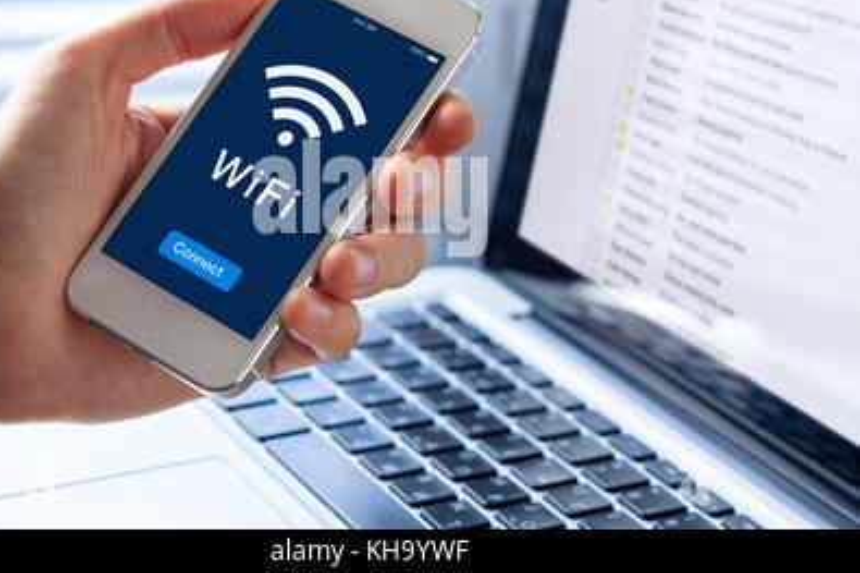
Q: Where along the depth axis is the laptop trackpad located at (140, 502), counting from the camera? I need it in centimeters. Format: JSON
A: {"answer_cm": 57.4}
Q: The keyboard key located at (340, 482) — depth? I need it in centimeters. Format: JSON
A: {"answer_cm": 58.6}
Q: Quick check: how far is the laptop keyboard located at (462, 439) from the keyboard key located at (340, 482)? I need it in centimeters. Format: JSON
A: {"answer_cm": 4.8}
